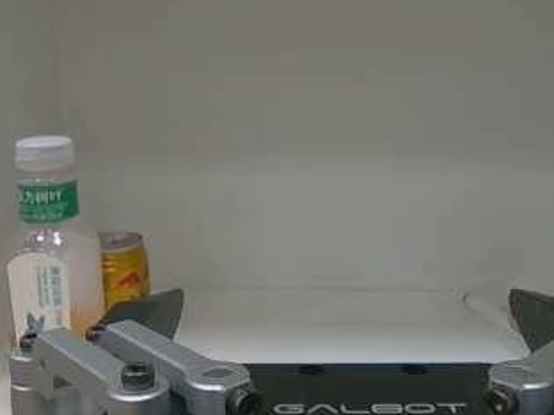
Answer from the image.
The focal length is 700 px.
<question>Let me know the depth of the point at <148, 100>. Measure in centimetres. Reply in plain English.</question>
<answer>The point at <148, 100> is at a depth of 73.3 centimetres.</answer>
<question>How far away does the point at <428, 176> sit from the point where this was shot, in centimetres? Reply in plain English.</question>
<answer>Relative to the camera, the point at <428, 176> sits at a depth of 72.1 centimetres.</answer>
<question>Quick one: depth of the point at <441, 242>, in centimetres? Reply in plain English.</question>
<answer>From where the picture was taken, the point at <441, 242> is about 73.8 centimetres away.</answer>
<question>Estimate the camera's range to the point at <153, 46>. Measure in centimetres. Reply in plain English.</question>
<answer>From the lens, the point at <153, 46> is about 71.7 centimetres away.</answer>
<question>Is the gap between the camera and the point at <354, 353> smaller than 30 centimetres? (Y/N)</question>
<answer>N</answer>
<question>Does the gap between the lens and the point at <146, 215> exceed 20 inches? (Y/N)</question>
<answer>Y</answer>
